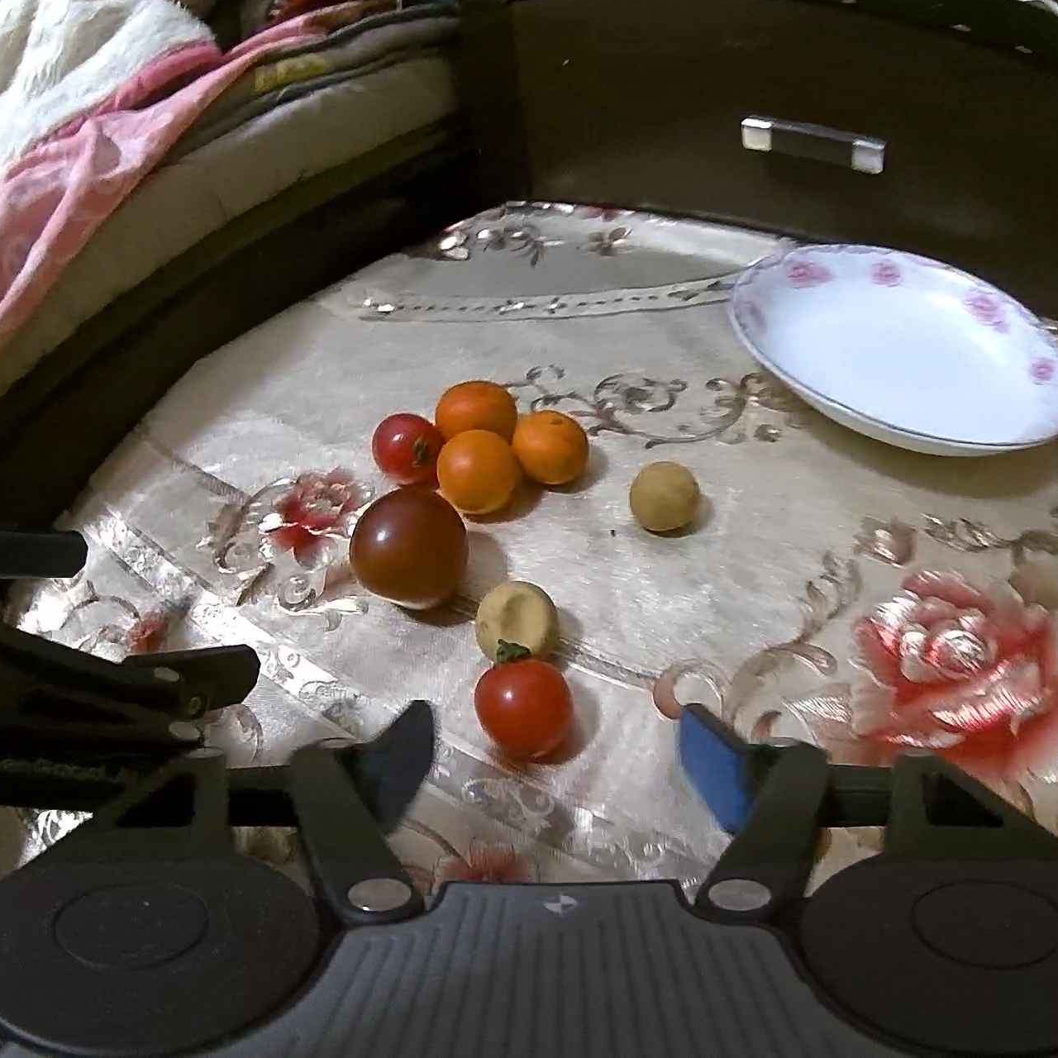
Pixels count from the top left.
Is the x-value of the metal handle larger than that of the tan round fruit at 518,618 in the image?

yes

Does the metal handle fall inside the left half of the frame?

no

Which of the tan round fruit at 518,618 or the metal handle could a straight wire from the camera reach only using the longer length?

the metal handle

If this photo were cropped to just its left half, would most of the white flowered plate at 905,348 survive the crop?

no

